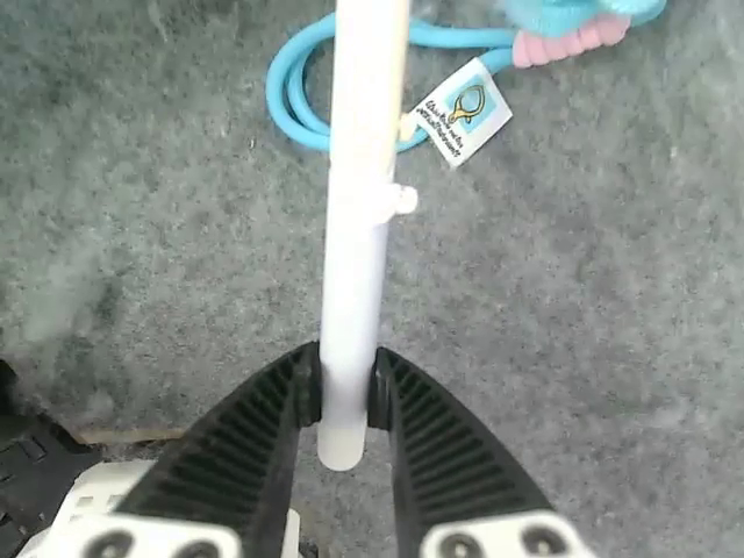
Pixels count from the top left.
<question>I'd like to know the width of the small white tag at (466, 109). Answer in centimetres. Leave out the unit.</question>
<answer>3.0</answer>
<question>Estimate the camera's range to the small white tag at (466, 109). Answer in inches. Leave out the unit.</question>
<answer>7.5</answer>
